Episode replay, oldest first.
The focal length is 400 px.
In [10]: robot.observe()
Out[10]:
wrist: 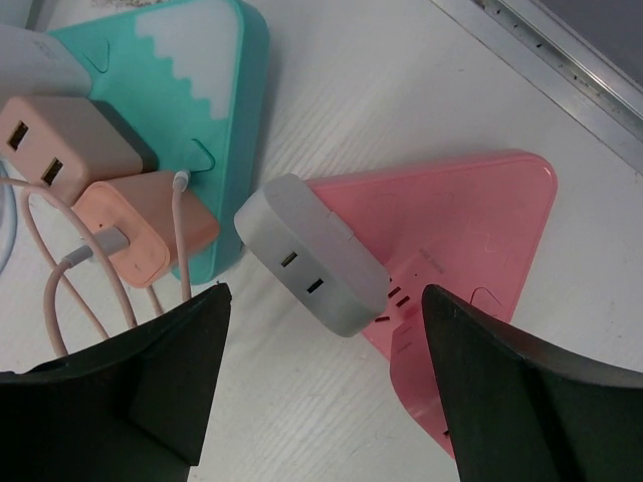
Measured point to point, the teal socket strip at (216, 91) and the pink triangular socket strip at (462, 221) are twelve centimetres apart.
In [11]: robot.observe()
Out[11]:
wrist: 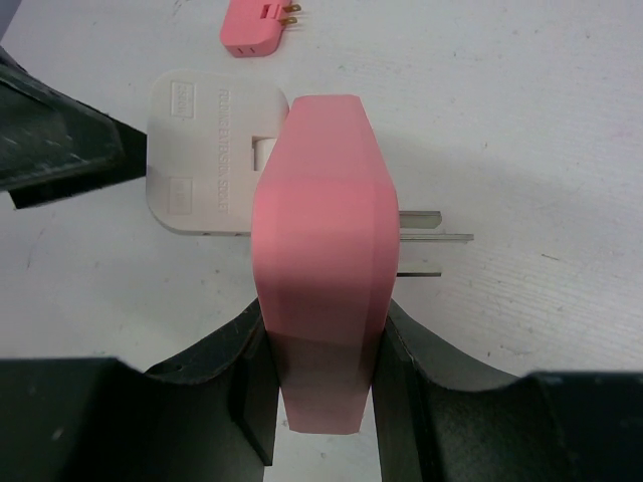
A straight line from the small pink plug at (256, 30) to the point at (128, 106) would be sixteen centimetres long.
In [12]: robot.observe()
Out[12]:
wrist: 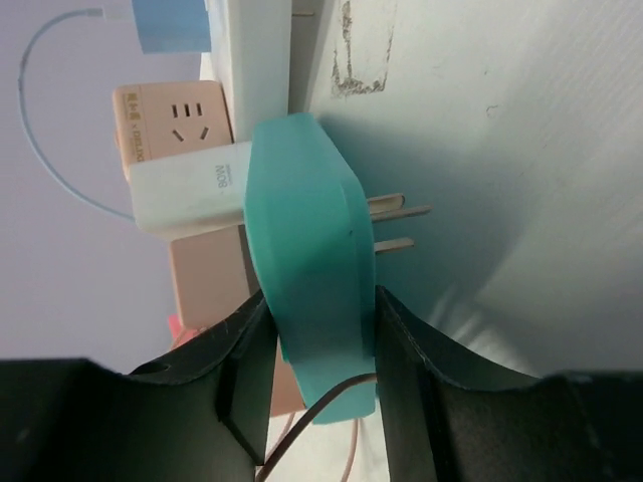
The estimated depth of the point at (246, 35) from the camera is eighteen centimetres.
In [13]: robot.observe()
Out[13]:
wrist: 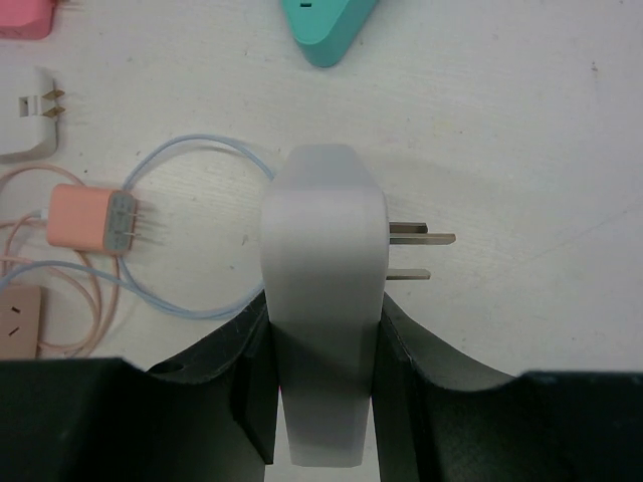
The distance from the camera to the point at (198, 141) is twenty-eight centimetres.
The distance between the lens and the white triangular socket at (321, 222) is nine centimetres.
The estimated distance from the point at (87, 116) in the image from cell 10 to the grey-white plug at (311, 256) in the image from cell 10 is eleven centimetres.
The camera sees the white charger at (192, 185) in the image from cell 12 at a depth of seventeen centimetres.
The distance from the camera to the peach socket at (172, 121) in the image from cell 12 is twenty-one centimetres.
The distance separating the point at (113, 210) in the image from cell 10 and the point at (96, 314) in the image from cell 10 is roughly twelve centimetres.
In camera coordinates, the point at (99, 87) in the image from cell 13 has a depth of twenty-nine centimetres.
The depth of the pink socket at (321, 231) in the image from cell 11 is eight centimetres.
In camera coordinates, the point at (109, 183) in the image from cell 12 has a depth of fifty-one centimetres.
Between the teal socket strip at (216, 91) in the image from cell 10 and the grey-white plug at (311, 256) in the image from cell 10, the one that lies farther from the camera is the teal socket strip.
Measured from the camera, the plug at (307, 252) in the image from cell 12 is ten centimetres away.
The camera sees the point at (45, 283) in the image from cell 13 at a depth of twenty-eight centimetres.
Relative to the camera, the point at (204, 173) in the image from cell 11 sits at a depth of fifteen centimetres.
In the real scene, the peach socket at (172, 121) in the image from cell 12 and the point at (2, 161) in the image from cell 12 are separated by thirty-six centimetres, point to point.
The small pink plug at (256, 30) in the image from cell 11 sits thirty-three centimetres from the camera.
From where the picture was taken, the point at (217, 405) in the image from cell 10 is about twenty-four centimetres away.
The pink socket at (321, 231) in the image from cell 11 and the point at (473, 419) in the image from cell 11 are four centimetres apart.
